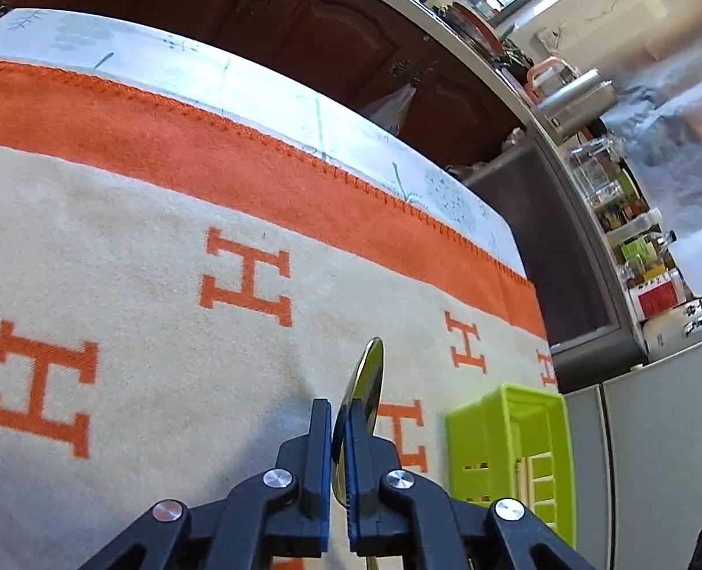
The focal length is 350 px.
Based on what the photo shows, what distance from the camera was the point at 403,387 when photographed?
195 mm

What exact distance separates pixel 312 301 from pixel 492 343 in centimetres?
18.0

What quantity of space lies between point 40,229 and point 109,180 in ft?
0.140

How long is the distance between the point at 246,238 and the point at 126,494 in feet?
0.428

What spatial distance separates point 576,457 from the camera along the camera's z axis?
541 millimetres

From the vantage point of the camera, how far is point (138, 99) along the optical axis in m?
0.166

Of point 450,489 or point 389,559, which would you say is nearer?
point 389,559

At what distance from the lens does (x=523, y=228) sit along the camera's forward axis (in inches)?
31.14

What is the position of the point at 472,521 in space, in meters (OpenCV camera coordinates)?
(0.029, 0.052, 0.063)

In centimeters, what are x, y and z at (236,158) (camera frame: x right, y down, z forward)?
(-6.7, -7.7, 19.3)

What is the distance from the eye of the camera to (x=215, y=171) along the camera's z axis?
17.9 cm

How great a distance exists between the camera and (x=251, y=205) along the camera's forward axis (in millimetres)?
184

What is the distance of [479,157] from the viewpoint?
95.7 centimetres

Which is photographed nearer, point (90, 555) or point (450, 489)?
point (90, 555)

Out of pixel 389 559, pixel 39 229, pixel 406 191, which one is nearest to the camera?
pixel 39 229

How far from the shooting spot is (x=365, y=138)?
312 millimetres

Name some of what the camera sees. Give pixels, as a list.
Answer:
- large steel spoon (361, 385)

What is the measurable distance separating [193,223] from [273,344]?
0.070m
